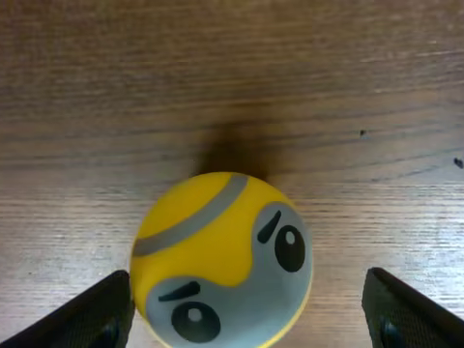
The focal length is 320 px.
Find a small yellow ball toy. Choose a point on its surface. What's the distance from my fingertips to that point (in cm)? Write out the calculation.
Where the fingertips would meet: pixel (248, 285), depth ≈ 9.5 cm
Small yellow ball toy: pixel (221, 262), depth ≈ 8.6 cm
Forward = object depth - fingertip depth = 8.6 - 9.5 = -0.9 cm
Right of the fingertips ≈ -0.7 cm
Down from the fingertips ≈ -1.0 cm
Total distance = √(forward² + right² + down²) = √((-0.9)² + (-0.7)² + (-1.0)²) = 1.5 cm
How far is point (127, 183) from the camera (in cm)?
13.1
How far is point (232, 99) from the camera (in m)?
0.118
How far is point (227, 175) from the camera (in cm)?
10.1
